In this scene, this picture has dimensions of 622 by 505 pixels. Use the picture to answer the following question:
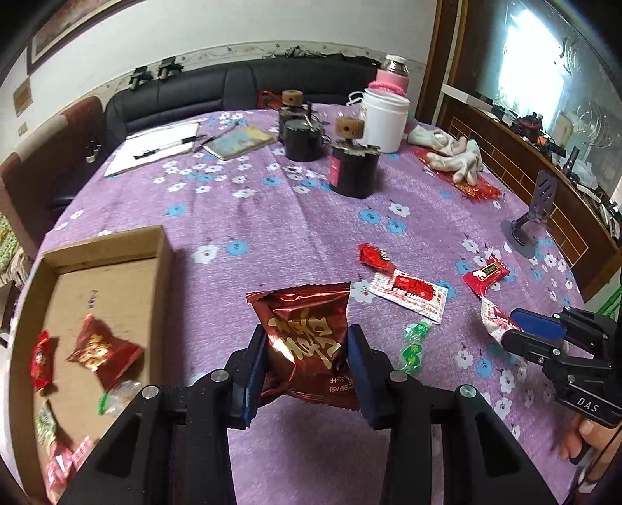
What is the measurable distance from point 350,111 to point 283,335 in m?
0.402

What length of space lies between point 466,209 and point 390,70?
1.063 ft

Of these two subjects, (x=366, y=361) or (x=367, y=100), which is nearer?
(x=366, y=361)

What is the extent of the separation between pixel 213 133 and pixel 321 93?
105.7 cm

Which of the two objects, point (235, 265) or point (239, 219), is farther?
point (239, 219)

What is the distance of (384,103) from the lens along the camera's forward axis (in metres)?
0.304

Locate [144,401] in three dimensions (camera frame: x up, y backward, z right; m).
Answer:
(-0.044, -0.056, -0.054)

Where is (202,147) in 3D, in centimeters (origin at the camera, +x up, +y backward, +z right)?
(21.5, -35.9, -18.7)

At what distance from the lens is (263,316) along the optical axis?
0.109m

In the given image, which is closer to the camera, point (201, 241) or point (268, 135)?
point (201, 241)

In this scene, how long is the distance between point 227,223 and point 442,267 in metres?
0.234

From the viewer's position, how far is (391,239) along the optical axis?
0.245 m

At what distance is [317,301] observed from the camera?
11.7 cm

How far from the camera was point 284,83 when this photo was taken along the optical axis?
1.030m

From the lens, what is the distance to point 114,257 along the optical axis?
19.0 centimetres

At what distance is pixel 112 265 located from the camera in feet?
0.642

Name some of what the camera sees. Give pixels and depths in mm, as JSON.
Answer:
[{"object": "notepad", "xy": [137, 143], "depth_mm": 373}, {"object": "dark red foil snack bag", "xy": [307, 330], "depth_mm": 108}, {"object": "white jar", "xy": [383, 120], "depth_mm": 326}, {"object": "cardboard box", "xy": [163, 248], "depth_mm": 179}]

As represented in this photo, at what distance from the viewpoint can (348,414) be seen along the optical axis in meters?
0.141
